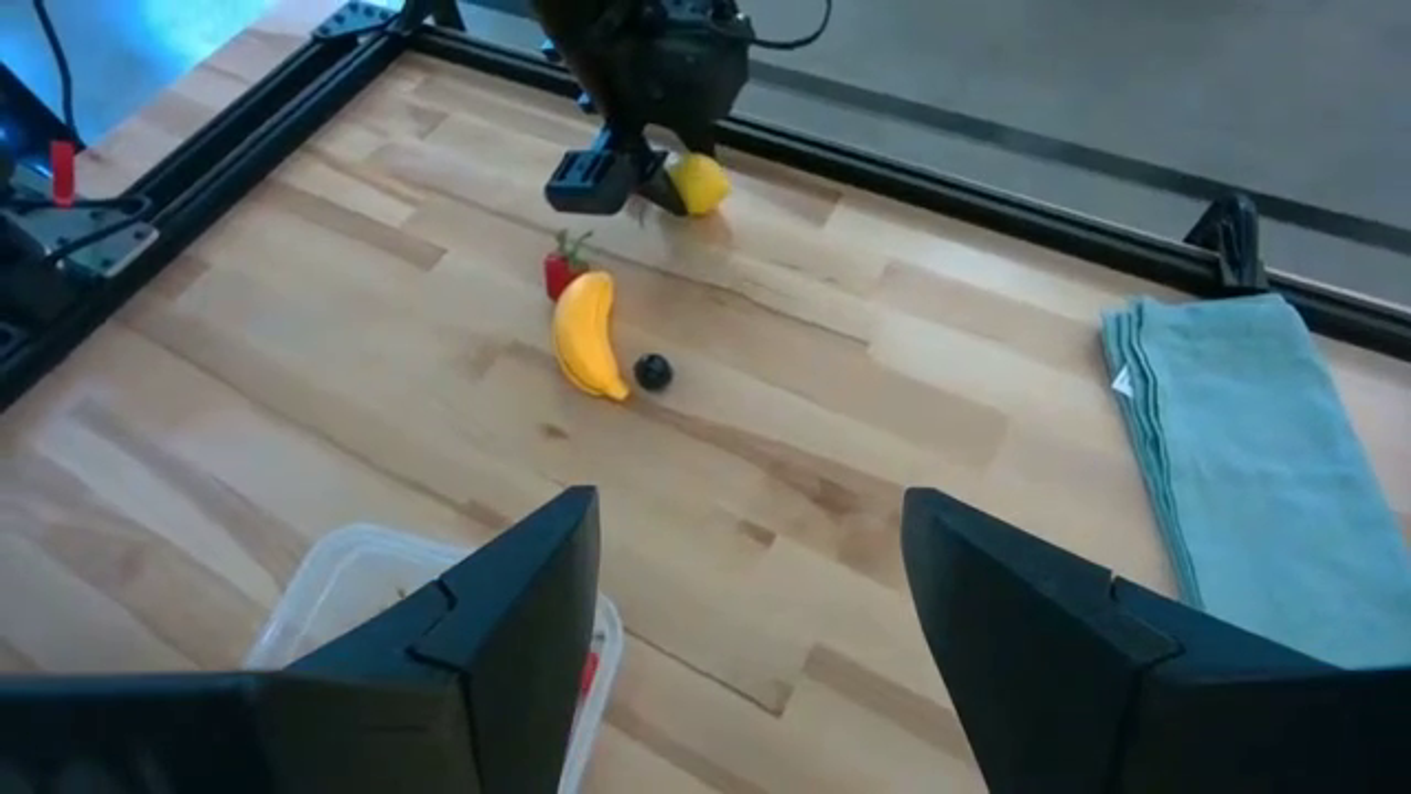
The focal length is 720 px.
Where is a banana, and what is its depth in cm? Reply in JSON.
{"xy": [585, 356], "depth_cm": 45.3}
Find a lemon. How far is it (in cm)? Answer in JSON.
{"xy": [697, 175], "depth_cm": 51.3}
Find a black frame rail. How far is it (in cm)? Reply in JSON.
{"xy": [261, 129], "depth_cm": 62.7}
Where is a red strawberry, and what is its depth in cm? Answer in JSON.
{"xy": [565, 265], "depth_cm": 49.2}
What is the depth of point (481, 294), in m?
0.521
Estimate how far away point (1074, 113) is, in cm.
182.1
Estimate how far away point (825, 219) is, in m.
0.531
